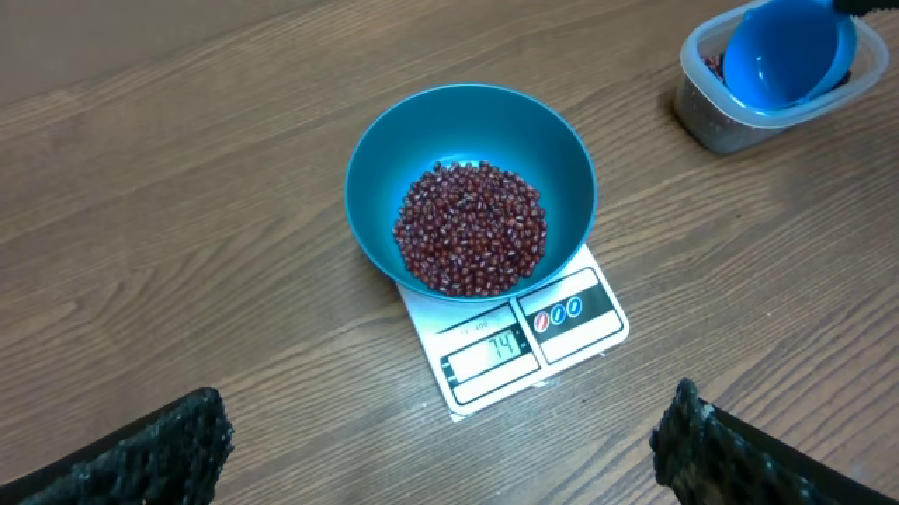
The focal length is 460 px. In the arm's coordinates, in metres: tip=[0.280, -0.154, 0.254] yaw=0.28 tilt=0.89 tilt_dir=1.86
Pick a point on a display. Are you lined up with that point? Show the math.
Display: at (495, 349)
Going straight down, the gripper lands at: (450, 451)
Gap right in the picture: about 0.033 m
Gap up in the picture: about 0.070 m
Picture right, in the arm's axes = (cos(yaw), sin(yaw)) = (cos(0.28), sin(0.28)) = (0.961, 0.276)
Picture up, in the arm's axes = (-sin(yaw), cos(yaw)) = (-0.276, 0.961)
Move = gap right * picture right + gap up * picture up = 0.033 * (0.961, 0.276) + 0.070 * (-0.276, 0.961) = (0.012, 0.076) m
New position = tip + move = (0.280, -0.154) + (0.012, 0.076) = (0.292, -0.078) m
Distance to move = sqrt(0.012^2 + 0.076^2) = 0.077 m
Lined up (within 0.02 m)? 0.077 >= 0.02, so no
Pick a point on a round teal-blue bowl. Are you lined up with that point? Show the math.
Round teal-blue bowl: at (460, 124)
Going straight down, the gripper lands at: (450, 451)
Gap right in the picture: about 0.005 m
Gap up in the picture: about 0.236 m
Picture right, in the arm's axes = (cos(yaw), sin(yaw)) = (cos(0.28), sin(0.28)) = (0.961, 0.276)
Picture up, in the arm's axes = (-sin(yaw), cos(yaw)) = (-0.276, 0.961)
Move = gap right * picture right + gap up * picture up = 0.005 * (0.961, 0.276) + 0.236 * (-0.276, 0.961) = (-0.060, 0.228) m
New position = tip + move = (0.280, -0.154) + (-0.060, 0.228) = (0.220, 0.074) m
Distance to move = sqrt((-0.060)^2 + 0.228^2) = 0.236 m
Lined up (within 0.02 m)? 0.236 >= 0.02, so no
